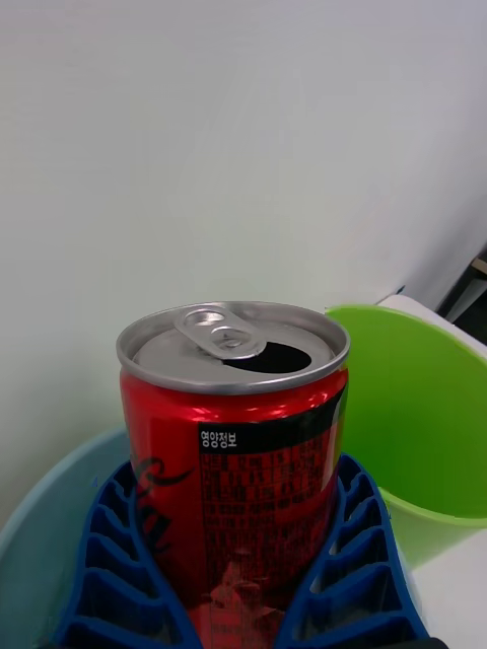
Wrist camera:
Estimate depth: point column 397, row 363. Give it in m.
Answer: ~0.330 meters
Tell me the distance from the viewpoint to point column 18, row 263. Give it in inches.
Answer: ~7.6 inches
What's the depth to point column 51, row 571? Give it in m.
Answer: ~0.179 meters
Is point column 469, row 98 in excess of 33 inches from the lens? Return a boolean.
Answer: False
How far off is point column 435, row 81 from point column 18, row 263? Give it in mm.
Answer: ~402 millimeters
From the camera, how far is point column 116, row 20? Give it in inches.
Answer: ~6.3 inches
